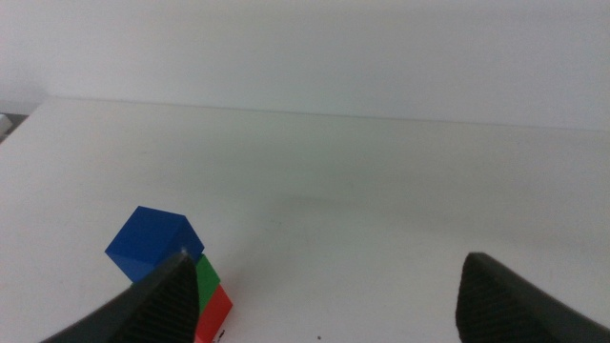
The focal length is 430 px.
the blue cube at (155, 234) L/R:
Left.
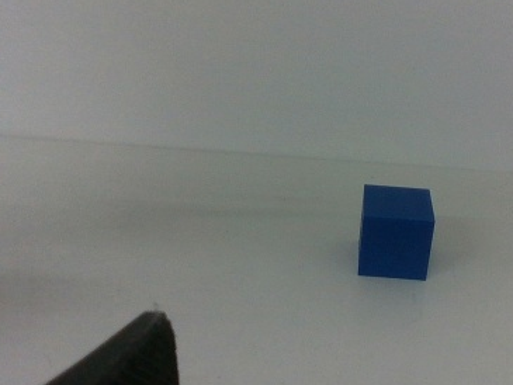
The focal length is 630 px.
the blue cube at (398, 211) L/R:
Right.
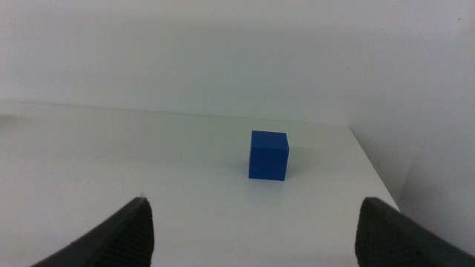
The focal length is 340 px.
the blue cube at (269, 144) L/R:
Right.
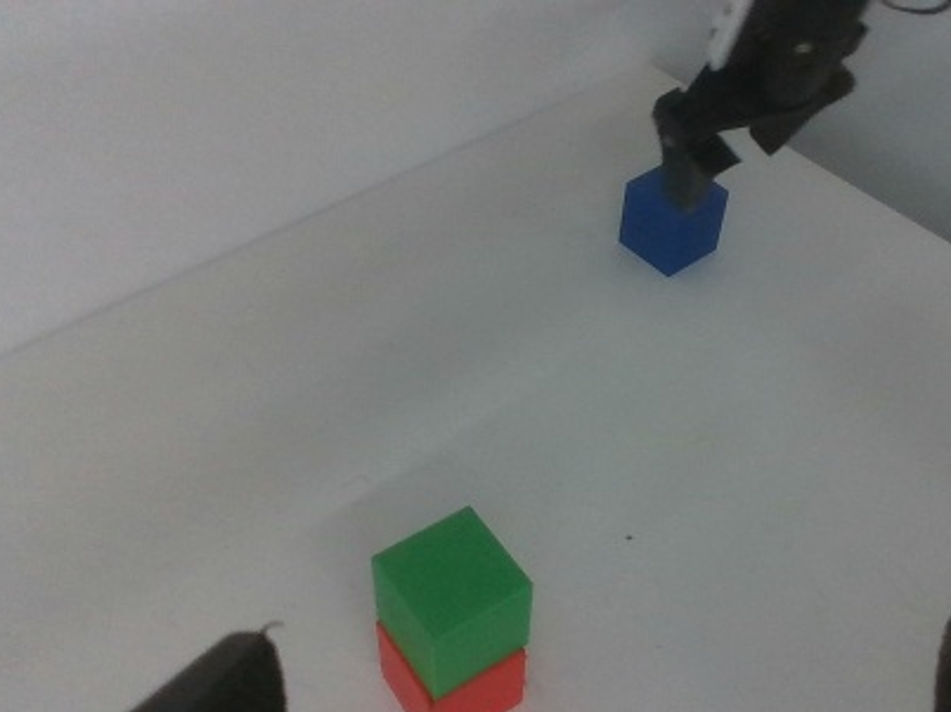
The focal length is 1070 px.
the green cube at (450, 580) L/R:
Left.
